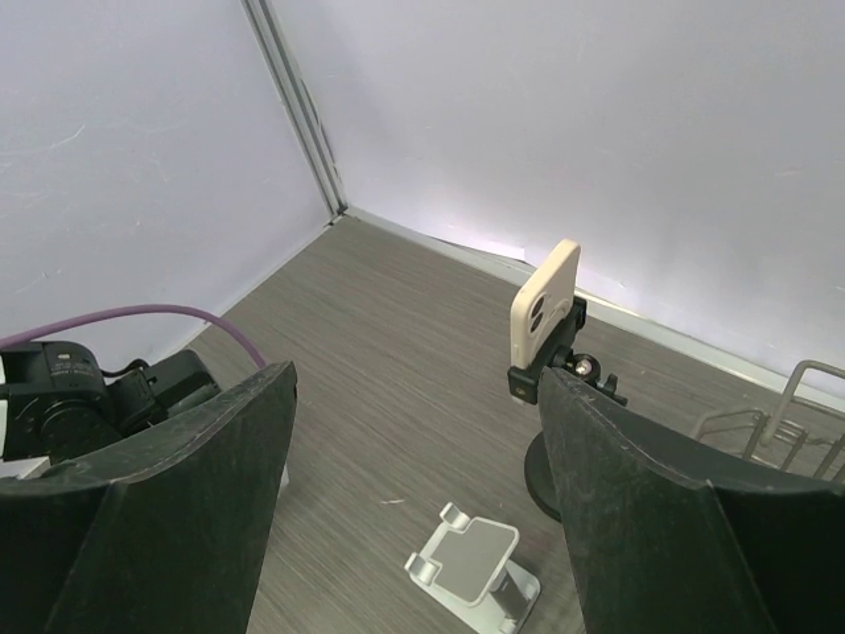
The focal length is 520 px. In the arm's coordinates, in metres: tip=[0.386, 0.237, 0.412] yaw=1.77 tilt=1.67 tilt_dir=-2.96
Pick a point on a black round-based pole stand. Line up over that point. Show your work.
Black round-based pole stand: at (538, 472)
Spot straight below the gripper: below the image
Error right in the image ≈ 0.045 m
Error up in the image ≈ 0.164 m
Image right, in the arm's axes = (cos(yaw), sin(yaw)) = (cos(1.77), sin(1.77)) = (-0.198, 0.980)
Image up, in the arm's axes = (-sin(yaw), cos(yaw)) = (-0.980, -0.198)
Move = error right × image right + error up × image up = 0.045 × (-0.198, 0.980) + 0.164 × (-0.980, -0.198) = (-0.170, 0.012) m
New position = tip + move = (0.386, 0.237) + (-0.170, 0.012) = (0.216, 0.249) m
Distance to move = √((-0.170)² + 0.012²) = 0.170 m
Lined up before the move (within 0.02 m)? 0.170 ≥ 0.02, so no
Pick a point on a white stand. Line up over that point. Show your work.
White stand: at (465, 568)
Spot straight below the gripper: below the image
Error right in the image ≈ -0.022 m
Error up in the image ≈ 0.051 m
Image right, in the arm's axes = (cos(yaw), sin(yaw)) = (cos(1.77), sin(1.77)) = (-0.198, 0.980)
Image up, in the arm's axes = (-sin(yaw), cos(yaw)) = (-0.980, -0.198)
Move = error right × image right + error up × image up = -0.022 × (-0.198, 0.980) + 0.051 × (-0.980, -0.198) = (-0.046, -0.032) m
New position = tip + move = (0.386, 0.237) + (-0.046, -0.032) = (0.340, 0.205) m
Distance to move = √((-0.046)² + (-0.032)²) = 0.056 m
Lined up before the move (within 0.02 m)? 0.056 ≥ 0.02, so no
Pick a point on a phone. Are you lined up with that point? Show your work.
Phone: at (544, 300)
Spot straight below the gripper: below the image
Error right in the image ≈ 0.059 m
Error up in the image ≈ 0.165 m
Image right, in the arm's axes = (cos(yaw), sin(yaw)) = (cos(1.77), sin(1.77)) = (-0.198, 0.980)
Image up, in the arm's axes = (-sin(yaw), cos(yaw)) = (-0.980, -0.198)
Move = error right × image right + error up × image up = 0.059 × (-0.198, 0.980) + 0.165 × (-0.980, -0.198) = (-0.173, 0.025) m
New position = tip + move = (0.386, 0.237) + (-0.173, 0.025) = (0.213, 0.262) m
Distance to move = √((-0.173)² + 0.025²) = 0.175 m
Lined up (within 0.02 m)? 0.175 ≥ 0.02, so no
